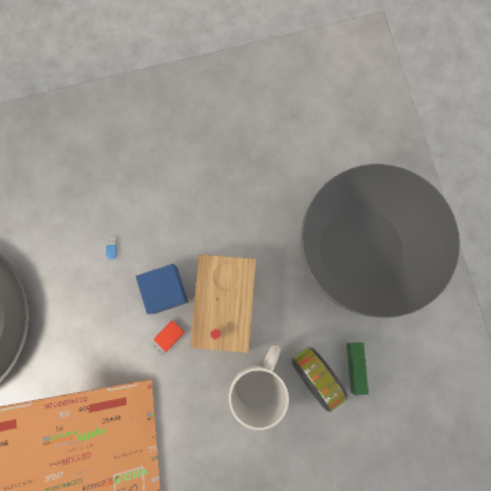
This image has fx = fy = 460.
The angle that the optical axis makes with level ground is 81 degrees.
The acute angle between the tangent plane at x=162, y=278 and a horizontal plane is 0 degrees.
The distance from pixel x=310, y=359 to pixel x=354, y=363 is 8.3 centimetres.
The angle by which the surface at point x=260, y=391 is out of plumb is 90 degrees.
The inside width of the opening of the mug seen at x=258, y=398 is 6.9 centimetres.
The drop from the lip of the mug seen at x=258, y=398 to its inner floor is 9.4 centimetres.
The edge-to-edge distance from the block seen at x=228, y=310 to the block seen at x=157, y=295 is 1.2 centimetres.
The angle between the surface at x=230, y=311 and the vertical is 90 degrees.
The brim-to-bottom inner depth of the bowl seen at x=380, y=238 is 8.9 centimetres.
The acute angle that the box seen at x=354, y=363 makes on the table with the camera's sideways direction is 87 degrees.
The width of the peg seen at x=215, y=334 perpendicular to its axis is 1.3 centimetres.
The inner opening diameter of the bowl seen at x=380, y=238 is 20.2 centimetres.
